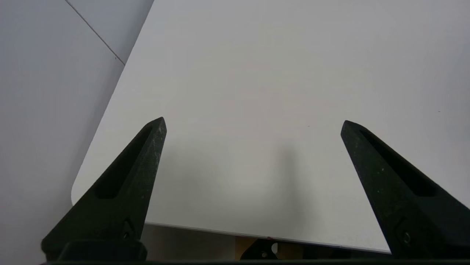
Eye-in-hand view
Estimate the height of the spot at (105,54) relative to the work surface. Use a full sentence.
The spot at (105,54) is 0.022 meters above the work surface.
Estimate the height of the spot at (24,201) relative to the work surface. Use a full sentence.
The spot at (24,201) is 0.026 meters above the work surface.
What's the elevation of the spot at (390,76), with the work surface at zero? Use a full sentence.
Measured up from the work surface, the spot at (390,76) is at 0.000 meters.
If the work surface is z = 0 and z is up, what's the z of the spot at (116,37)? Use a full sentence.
Measured up from the work surface, the spot at (116,37) is at 0.019 meters.
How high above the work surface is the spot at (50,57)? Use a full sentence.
The spot at (50,57) is 0.070 meters above the work surface.
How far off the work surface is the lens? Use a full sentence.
The camera is 0.186 meters above the work surface.
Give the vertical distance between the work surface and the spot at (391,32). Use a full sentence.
Measured up from the work surface, the spot at (391,32) is at 0.000 meters.
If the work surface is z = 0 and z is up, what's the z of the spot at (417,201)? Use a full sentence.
Measured up from the work surface, the spot at (417,201) is at 0.101 meters.
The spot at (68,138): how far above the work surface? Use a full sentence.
Measured up from the work surface, the spot at (68,138) is at 0.016 meters.
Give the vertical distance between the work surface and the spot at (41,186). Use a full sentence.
Measured up from the work surface, the spot at (41,186) is at 0.019 meters.
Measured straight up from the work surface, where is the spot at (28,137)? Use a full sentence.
The spot at (28,137) is 0.051 meters above the work surface.
